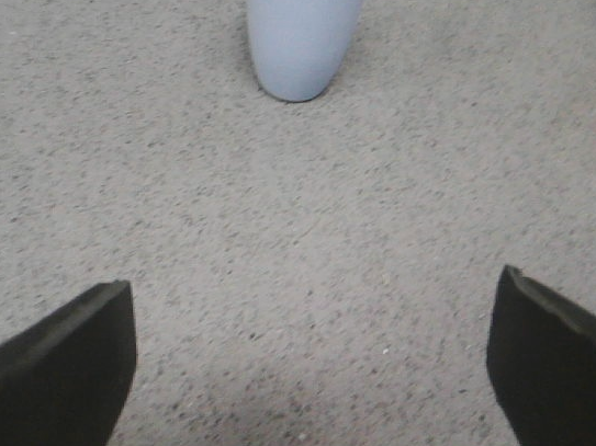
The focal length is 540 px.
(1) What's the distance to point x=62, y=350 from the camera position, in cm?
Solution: Roughly 8.3 cm
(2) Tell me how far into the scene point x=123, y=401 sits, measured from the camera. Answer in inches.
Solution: Roughly 4.1 in
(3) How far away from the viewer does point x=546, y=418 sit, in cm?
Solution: Roughly 9.1 cm
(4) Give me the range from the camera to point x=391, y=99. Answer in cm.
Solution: Roughly 40.0 cm
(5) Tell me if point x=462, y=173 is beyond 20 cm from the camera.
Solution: Yes
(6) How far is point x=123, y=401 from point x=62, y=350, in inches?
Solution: Roughly 1.1 in
